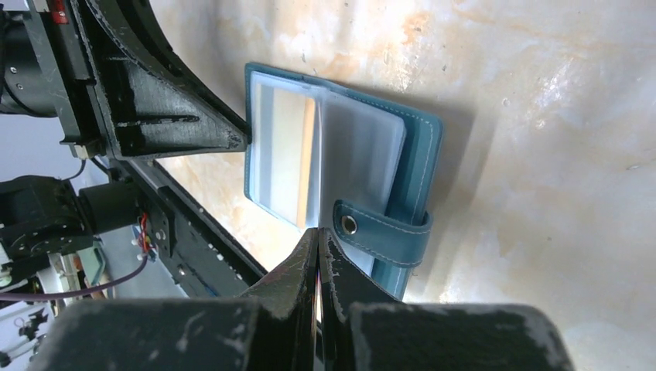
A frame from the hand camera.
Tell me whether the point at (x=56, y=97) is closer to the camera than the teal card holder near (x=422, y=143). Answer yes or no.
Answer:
no
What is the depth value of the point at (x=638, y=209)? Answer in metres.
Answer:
0.111
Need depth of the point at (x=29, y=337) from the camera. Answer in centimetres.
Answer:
288.4
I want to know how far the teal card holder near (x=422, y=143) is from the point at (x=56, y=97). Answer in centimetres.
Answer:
20.6
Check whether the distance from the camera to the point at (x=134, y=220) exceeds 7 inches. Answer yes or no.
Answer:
yes
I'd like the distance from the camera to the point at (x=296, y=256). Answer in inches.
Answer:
4.2
